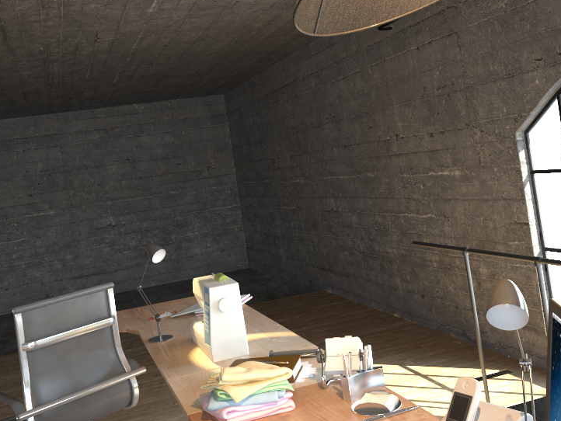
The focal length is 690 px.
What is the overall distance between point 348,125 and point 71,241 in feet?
16.3

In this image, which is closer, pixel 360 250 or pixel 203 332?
pixel 203 332

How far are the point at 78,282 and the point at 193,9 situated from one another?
5.87 metres

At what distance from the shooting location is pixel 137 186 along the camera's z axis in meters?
9.67

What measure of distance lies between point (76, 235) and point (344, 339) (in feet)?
26.1

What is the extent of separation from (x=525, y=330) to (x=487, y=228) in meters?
0.64

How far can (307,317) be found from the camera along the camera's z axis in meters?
6.23

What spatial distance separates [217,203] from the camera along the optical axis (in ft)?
32.9

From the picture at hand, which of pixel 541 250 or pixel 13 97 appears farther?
pixel 13 97

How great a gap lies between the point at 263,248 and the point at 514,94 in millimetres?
5735

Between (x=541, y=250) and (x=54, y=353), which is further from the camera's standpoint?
(x=541, y=250)

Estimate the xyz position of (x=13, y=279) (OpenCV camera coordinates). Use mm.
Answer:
(-3585, 921, 9197)

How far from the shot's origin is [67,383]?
2.71 metres

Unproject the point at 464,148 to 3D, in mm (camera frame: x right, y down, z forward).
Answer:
(1188, -402, 4464)

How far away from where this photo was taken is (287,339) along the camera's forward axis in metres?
2.67

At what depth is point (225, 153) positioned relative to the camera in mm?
10065

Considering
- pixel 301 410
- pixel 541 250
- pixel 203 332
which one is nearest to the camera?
pixel 301 410

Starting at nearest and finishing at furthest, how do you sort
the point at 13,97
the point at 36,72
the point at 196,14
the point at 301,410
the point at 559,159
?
the point at 301,410
the point at 196,14
the point at 36,72
the point at 13,97
the point at 559,159

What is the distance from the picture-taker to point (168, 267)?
32.3 feet

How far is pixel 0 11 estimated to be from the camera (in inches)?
152

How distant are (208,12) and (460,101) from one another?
1.81m

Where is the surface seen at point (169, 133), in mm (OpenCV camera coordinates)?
(-1598, -1104, 9793)

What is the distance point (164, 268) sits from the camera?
983 cm
